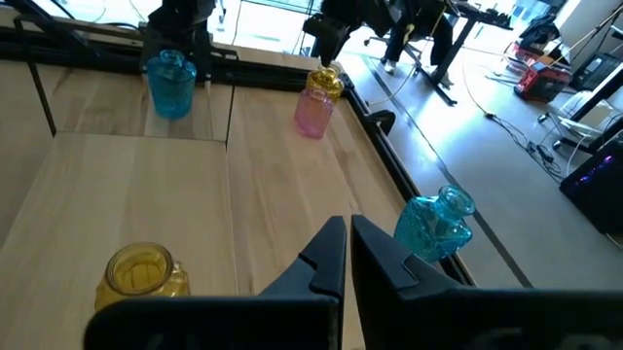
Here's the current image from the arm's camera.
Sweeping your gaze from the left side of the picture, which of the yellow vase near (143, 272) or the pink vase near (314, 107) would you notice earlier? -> the yellow vase
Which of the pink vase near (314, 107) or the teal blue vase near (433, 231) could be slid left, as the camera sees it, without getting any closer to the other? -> the pink vase
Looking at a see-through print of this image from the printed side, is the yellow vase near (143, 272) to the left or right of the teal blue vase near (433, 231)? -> left
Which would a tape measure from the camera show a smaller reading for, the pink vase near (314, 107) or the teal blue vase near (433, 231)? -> the teal blue vase
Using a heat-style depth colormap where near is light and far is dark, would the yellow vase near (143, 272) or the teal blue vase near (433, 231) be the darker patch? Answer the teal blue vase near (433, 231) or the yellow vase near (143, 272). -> the teal blue vase
